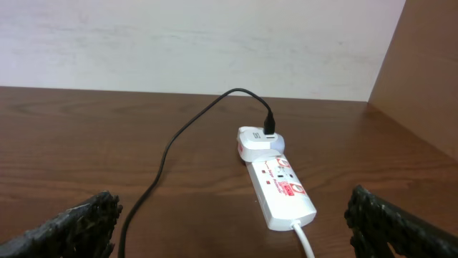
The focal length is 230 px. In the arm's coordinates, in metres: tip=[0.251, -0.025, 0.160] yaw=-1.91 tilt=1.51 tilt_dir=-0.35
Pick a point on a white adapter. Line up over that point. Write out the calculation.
White adapter: pixel (285, 203)
Going straight down, the gripper lands: below the picture
Offset right in the picture ≈ 0.082 m
Offset up in the picture ≈ 0.142 m
Picture right, in the arm's axes = (cos(yaw), sin(yaw)) = (cos(-1.91), sin(-1.91)) = (-0.333, -0.943)
Picture up, in the arm's axes = (-sin(yaw), cos(yaw)) = (0.943, -0.333)
Move = offset right × picture right + offset up × picture up = 0.082 × (-0.333, -0.943) + 0.142 × (0.943, -0.333) = (0.107, -0.125) m
New position = tip + move = (0.251, -0.025) + (0.107, -0.125) = (0.358, -0.150) m
Distance to move = √(0.107² + (-0.125)²) = 0.165 m
Lined up to begin with (within 0.02 m)? 0.165 ≥ 0.02, so no
